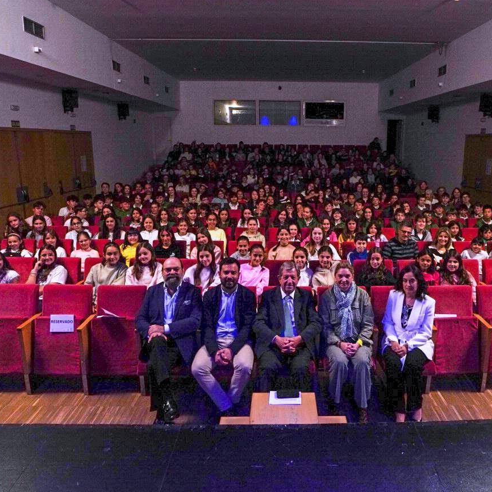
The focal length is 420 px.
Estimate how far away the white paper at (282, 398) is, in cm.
259.4
